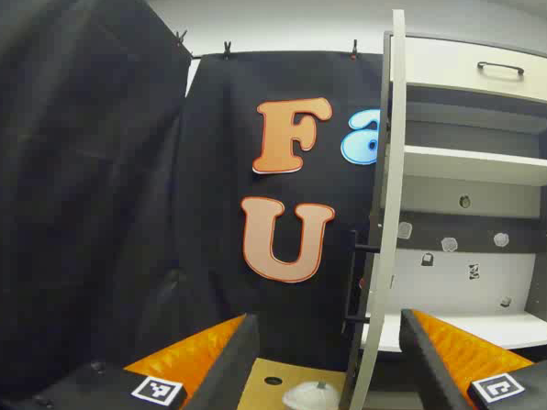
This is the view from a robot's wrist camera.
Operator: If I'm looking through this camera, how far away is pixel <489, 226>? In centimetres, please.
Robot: 64.7 centimetres
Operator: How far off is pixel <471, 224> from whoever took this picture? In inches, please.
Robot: 26.2 inches
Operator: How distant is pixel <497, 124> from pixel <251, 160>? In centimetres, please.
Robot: 80.7 centimetres
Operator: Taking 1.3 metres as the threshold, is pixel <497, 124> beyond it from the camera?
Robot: no
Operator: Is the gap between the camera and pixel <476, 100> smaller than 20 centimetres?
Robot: no
